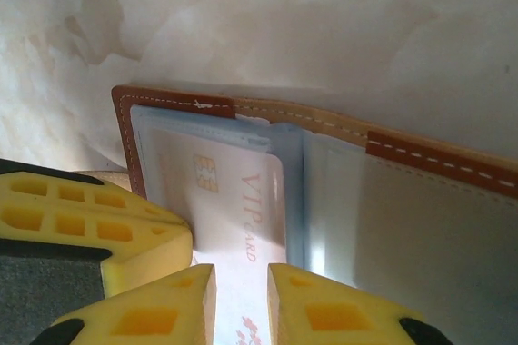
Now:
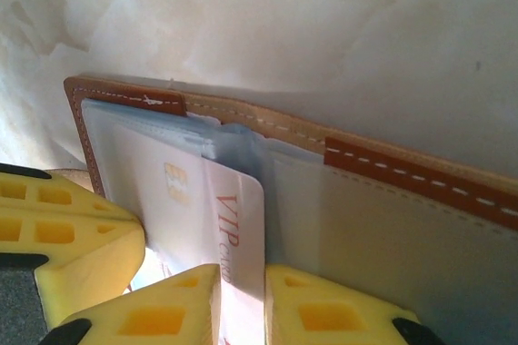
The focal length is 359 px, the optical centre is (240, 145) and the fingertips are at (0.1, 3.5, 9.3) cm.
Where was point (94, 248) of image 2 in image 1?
[150, 247]
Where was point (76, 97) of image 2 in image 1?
[123, 103]
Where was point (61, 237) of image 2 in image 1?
[120, 235]
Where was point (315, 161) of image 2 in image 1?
[357, 152]
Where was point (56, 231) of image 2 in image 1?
[116, 230]
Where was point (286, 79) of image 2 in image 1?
[334, 82]
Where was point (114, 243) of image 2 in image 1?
[168, 244]
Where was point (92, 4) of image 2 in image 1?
[149, 19]
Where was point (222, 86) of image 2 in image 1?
[273, 90]
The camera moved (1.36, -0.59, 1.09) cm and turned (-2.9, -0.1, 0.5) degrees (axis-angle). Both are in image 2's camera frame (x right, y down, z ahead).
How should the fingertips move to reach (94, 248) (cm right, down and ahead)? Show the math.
In image 1: (150, 247)
Lens distortion: small
With the camera's turn undone = (150, 247) rotated by (2.9, 0.1, -0.5) degrees = (153, 228)
Parallax in x = 153 - 94 = 59 px
Pixels from centre = 153 - 240 = -87 px
Depth = (focal length * move right - pixels from centre * move ahead) / parallax = (359 * 1.36 - (-87) * 1.09) / 59 = (488.24 - (-94.83)) / 59 = 583.07 / 59 = 9.9 cm
Right of the camera = (x - centre x) * depth / focal length = (94 - 240) * 9.9 / 359 = -4.0 cm
Down from the camera = (y - centre y) * depth / focal length = (248 - 145) * 9.9 / 359 = 2.8 cm
From the fingertips = (right, down, depth) - fingertips = (-4.0, 2.8, 9.9) - (0.1, 3.5, 9.3) = (-4.1, -0.7, 0.6) cm
Between the fingers? maybe
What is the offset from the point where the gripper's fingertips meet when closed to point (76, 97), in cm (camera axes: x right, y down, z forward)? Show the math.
In image 1: (123, 103)
Lens distortion: small
With the camera's turn undone = (123, 103) rotated by (2.9, 0.1, -0.5) degrees = (122, 86)
Parallax in x = 122 - 76 = 46 px
Pixels from centre = 122 - 240 = -118 px
Depth = (focal length * move right - pixels from centre * move ahead) / parallax = (359 * 1.36 - (-118) * 1.09) / 46 = (488.24 - (-128.62)) / 46 = 616.86 / 46 = 13.4 cm
Right of the camera = (x - centre x) * depth / focal length = (76 - 240) * 13.4 / 359 = -6.1 cm
Down from the camera = (y - centre y) * depth / focal length = (97 - 145) * 13.4 / 359 = -1.8 cm
From the fingertips = (right, down, depth) - fingertips = (-6.1, -1.8, 13.4) - (0.1, 3.5, 9.3) = (-6.2, -5.3, 4.1) cm
Between the fingers? no
